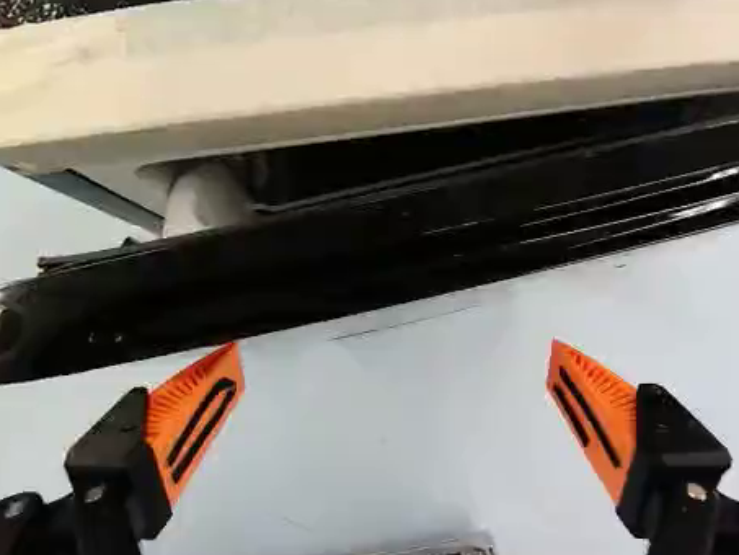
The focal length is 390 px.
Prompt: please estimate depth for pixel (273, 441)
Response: 88.0 centimetres

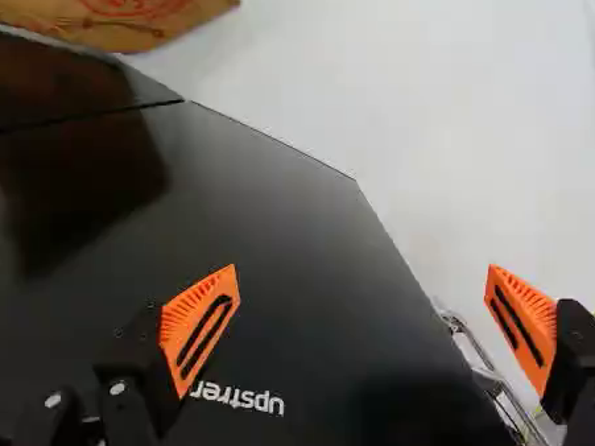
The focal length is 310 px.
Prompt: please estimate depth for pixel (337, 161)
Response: 87.5 centimetres

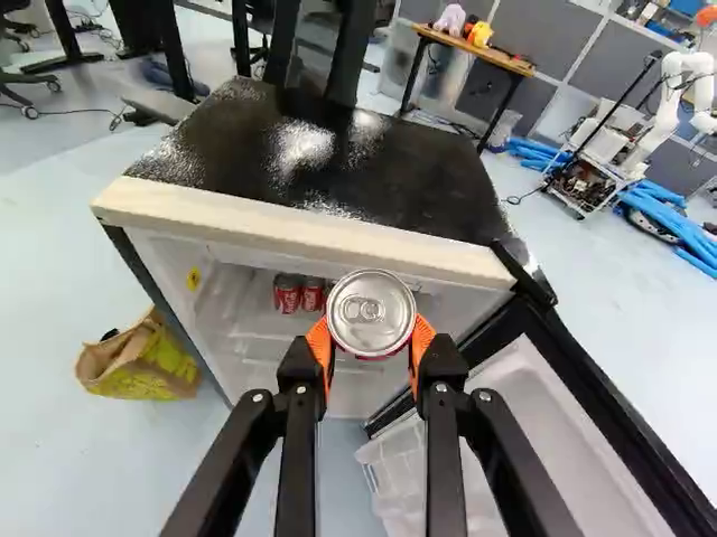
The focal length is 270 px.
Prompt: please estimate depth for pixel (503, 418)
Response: 11.2 centimetres

